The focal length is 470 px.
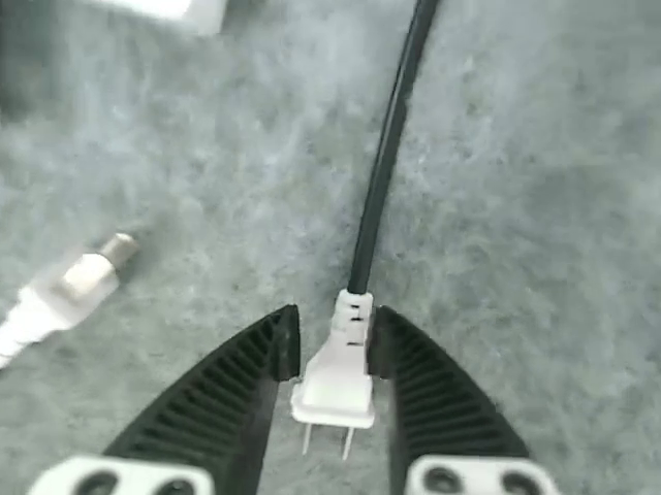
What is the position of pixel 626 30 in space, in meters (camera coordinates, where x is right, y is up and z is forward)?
(0.087, 0.061, 0.135)

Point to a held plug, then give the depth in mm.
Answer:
(335,375), 141 mm

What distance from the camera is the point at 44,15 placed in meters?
0.122

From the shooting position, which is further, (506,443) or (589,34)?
(589,34)

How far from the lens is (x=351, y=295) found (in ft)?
0.467

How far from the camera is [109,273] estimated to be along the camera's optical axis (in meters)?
0.137

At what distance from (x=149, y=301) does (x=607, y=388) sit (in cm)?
15.8

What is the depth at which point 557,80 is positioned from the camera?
5.38 inches

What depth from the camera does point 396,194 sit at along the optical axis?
0.141m

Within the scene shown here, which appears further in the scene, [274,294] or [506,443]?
[274,294]

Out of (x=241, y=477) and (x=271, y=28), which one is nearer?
(x=241, y=477)

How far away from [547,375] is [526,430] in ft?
0.071

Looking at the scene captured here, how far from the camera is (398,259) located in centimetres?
14.6

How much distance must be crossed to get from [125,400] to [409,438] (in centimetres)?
10.1

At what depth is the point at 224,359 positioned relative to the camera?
105mm

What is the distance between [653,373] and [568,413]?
3.3 cm

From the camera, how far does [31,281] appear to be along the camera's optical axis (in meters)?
0.135

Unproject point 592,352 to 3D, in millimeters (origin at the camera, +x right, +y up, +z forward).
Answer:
(91, -37, 161)
